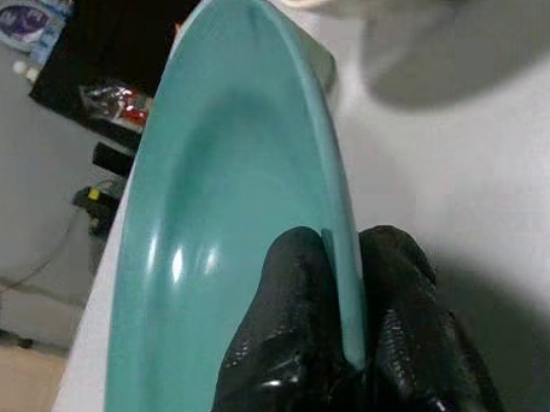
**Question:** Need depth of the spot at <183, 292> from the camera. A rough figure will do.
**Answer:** 22 cm

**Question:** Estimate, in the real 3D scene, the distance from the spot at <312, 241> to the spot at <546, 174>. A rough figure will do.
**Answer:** 11 cm

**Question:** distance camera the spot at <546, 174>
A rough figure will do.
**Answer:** 15 cm

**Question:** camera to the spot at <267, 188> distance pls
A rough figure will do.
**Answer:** 16 cm

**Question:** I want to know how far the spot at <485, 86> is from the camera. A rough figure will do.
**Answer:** 19 cm

